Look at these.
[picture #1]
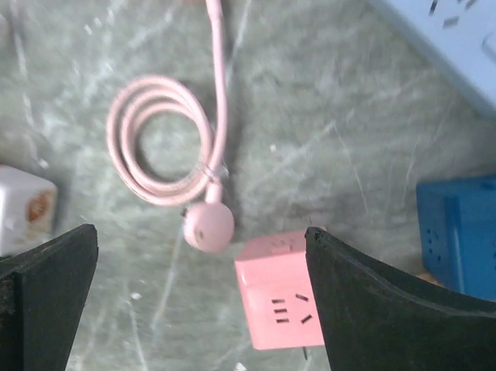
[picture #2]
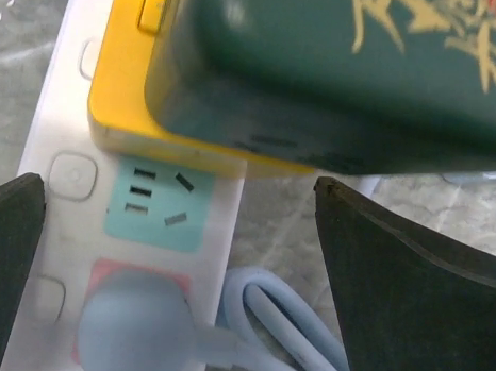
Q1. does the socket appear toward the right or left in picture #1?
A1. right

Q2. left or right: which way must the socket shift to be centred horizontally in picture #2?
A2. right

